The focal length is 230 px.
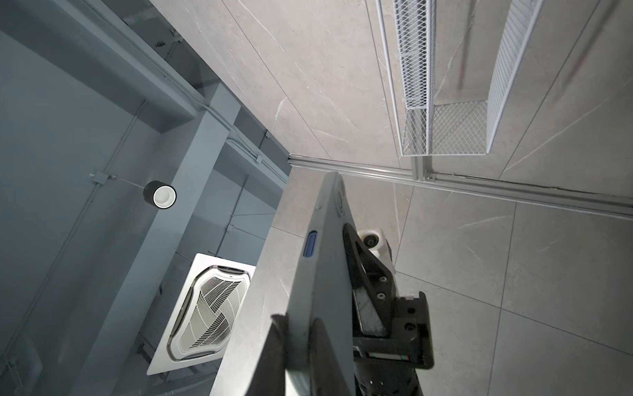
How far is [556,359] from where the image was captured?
552 mm

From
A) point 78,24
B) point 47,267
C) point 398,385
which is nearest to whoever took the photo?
point 398,385

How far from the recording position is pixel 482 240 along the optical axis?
67.4 centimetres

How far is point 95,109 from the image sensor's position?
181.5cm

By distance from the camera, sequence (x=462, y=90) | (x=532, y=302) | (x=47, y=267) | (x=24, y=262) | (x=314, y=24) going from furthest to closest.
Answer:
(x=47, y=267) > (x=24, y=262) > (x=532, y=302) > (x=462, y=90) > (x=314, y=24)

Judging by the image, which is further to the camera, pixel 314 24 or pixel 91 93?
pixel 91 93

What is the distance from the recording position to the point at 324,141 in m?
0.797

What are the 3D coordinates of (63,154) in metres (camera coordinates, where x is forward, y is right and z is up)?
(1.685, -2.025, 0.324)

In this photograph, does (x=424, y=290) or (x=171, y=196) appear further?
(x=171, y=196)

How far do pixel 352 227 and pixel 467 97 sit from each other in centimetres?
40.7

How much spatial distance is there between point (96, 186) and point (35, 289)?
2.817 ft

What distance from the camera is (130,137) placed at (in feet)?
6.765

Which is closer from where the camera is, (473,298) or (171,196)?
(473,298)

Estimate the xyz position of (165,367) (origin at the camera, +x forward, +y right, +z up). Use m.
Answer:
(1.849, -1.265, -1.329)

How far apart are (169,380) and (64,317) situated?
1099 mm

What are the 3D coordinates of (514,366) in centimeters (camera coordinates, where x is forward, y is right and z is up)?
(56.9, 44.6, -35.7)

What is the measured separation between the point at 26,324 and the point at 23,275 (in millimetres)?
371

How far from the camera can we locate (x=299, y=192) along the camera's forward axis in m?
0.967

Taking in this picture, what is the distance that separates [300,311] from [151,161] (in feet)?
8.753

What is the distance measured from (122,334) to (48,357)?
2.192ft

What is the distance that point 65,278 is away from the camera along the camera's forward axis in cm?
177.1

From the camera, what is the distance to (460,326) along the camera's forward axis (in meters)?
0.628

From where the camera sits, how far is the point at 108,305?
5.432 ft
